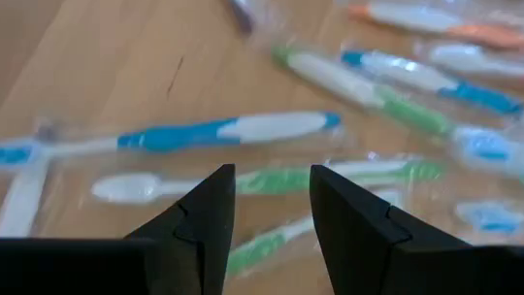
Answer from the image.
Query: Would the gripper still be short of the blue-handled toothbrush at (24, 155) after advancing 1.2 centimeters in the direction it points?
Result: yes
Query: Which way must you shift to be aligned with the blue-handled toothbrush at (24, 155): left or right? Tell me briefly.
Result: That's left.
